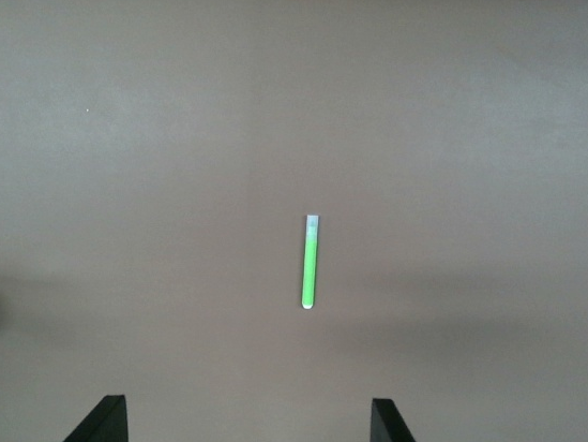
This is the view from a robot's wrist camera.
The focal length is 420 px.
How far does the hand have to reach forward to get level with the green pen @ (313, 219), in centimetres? About 41.9 centimetres.
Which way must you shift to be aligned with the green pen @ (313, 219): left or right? Right.
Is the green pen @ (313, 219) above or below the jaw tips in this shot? Above.
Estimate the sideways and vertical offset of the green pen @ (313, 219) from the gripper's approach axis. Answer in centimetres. 5.9 centimetres to the right, 6.2 centimetres up.
